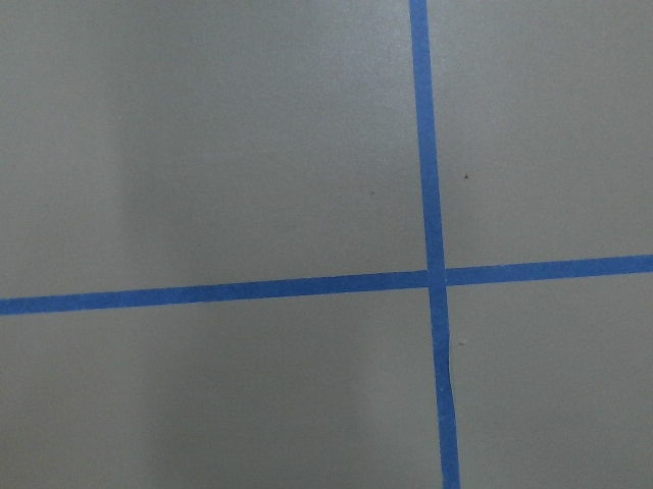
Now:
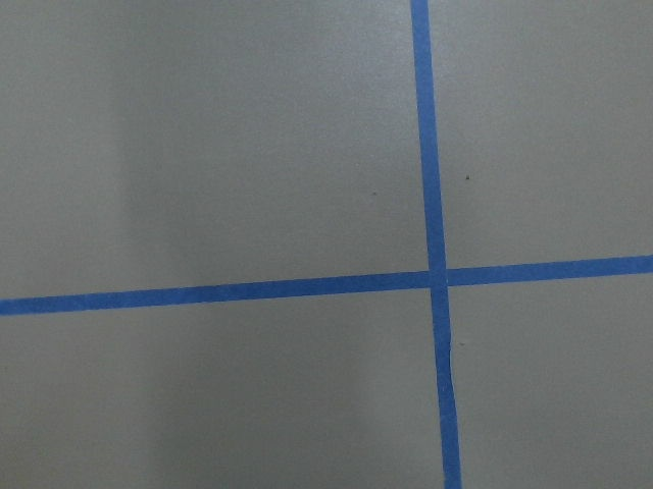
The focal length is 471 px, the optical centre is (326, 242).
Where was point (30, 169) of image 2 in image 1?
[25, 168]
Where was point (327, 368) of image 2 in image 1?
[324, 368]
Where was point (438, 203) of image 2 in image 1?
[436, 202]
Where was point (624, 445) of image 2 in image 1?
[624, 446]
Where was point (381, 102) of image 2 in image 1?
[379, 100]
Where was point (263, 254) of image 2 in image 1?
[261, 253]
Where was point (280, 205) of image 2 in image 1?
[277, 204]
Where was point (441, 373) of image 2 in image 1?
[439, 373]
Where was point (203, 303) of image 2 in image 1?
[200, 302]
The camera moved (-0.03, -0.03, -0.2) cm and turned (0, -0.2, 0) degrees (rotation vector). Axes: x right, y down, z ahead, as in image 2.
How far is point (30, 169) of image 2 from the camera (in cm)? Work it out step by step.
Same point in image 1: (25, 168)
Lens distortion: small
With the camera's turn undone = (25, 168) rotated by (0, 0.2, 0) degrees = (27, 168)
Parallax in x = 27 - 30 = -3 px, too small to triangulate
Depth: about 29.1 cm
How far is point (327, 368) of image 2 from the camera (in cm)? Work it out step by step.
Same point in image 1: (324, 368)
Lens distortion: small
With the camera's turn undone = (324, 368) rotated by (0, 0.2, 0) degrees = (326, 368)
Parallax in x = 326 - 327 = -1 px, too small to triangulate
Depth: about 27.8 cm
